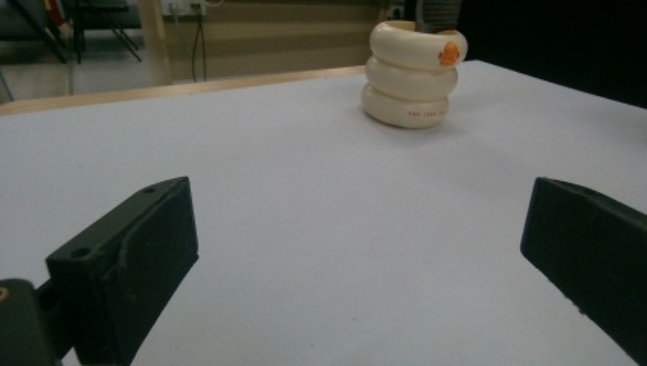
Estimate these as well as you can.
<question>Is point <461, 313> nearer the camera than point <327, 136>, or is it the reverse?</question>
<answer>Point <461, 313>.</answer>
<question>Can you tell me whether point <386, 211> or point <522, 145> is closer to the camera?</question>
<answer>Point <386, 211>.</answer>
<question>So which is further, point <139, 80> or point <511, 281>?</question>
<answer>Point <139, 80>.</answer>
